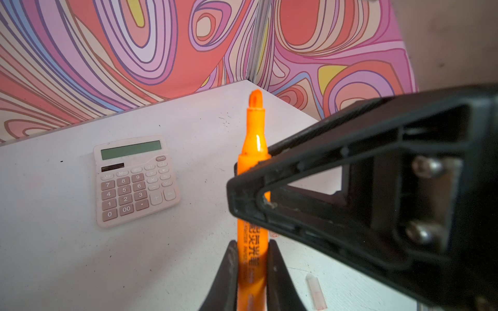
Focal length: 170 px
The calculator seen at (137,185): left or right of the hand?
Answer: Left
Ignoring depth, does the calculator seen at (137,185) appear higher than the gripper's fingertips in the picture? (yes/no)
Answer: Yes
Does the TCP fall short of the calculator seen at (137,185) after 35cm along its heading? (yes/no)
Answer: No
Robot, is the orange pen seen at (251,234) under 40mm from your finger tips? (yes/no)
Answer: Yes
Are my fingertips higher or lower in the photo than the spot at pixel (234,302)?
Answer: Higher
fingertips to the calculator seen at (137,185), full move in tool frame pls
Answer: 19.4cm left, 9.5cm down, 18.8cm forward
